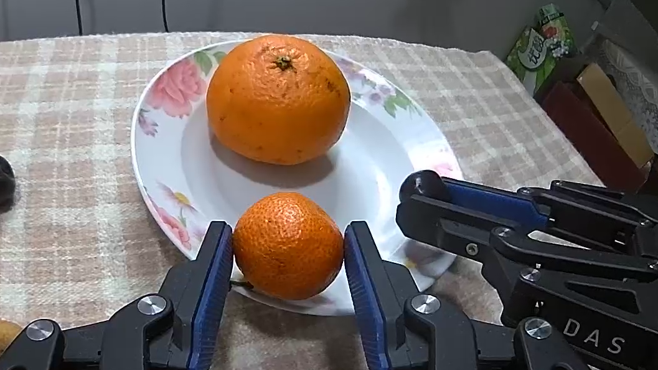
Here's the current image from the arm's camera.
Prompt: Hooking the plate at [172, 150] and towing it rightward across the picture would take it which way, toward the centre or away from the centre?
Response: toward the centre

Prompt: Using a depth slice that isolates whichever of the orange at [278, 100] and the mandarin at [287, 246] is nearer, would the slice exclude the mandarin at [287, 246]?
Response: no

